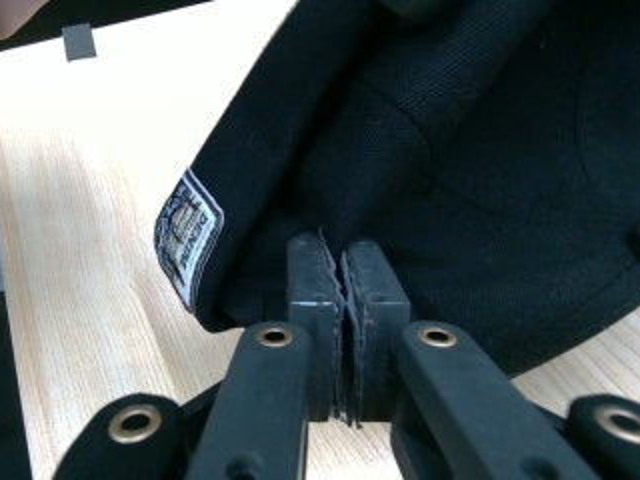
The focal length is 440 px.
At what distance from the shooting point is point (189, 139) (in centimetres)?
25.2

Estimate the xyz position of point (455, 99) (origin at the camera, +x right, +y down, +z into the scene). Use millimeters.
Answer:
(26, -27, 85)

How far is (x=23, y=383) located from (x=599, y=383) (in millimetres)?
224

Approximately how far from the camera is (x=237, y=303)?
0.367 feet

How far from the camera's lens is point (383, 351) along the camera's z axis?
79 millimetres

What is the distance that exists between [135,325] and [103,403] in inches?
1.30

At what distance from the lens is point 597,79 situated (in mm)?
142

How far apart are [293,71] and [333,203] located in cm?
2.8

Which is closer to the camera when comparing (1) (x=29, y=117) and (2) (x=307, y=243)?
(2) (x=307, y=243)

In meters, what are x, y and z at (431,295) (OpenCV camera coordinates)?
(0.028, 0.014, 0.114)

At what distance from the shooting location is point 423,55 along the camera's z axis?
0.082 meters

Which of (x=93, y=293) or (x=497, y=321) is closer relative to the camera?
(x=497, y=321)

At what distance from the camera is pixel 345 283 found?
3.58 inches

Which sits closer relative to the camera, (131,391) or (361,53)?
(361,53)

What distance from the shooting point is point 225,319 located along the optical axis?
116 millimetres

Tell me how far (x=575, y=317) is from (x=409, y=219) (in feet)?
0.152

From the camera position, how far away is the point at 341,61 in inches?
3.27

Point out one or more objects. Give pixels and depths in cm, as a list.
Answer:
- little woven label [187, 233]: 10.0 cm
